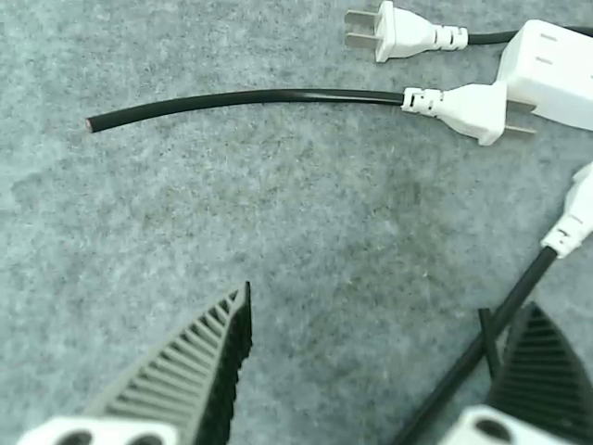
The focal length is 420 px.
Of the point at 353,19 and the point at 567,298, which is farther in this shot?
the point at 353,19

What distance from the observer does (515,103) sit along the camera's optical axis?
0.552ft

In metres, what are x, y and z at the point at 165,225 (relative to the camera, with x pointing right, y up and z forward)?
(-0.049, -0.001, 0.159)

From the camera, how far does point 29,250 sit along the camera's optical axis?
0.155 metres

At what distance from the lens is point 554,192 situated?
0.167 metres

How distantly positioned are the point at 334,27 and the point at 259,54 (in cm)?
3.6

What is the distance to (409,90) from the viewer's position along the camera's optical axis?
16.8 cm

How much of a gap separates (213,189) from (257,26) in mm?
80

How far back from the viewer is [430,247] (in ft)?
0.521

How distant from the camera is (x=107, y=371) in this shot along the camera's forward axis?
14.3 cm

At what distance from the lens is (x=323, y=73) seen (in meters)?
0.182

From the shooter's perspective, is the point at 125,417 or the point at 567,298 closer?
the point at 125,417

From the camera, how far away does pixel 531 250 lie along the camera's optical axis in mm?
159

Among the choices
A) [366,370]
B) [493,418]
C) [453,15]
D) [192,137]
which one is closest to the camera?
[493,418]

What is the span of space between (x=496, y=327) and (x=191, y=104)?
14.4 cm

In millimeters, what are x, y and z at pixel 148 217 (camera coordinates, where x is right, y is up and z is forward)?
(-56, 2, 160)

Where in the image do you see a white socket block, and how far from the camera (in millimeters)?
[550, 69], 159 millimeters

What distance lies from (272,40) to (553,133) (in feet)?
0.414
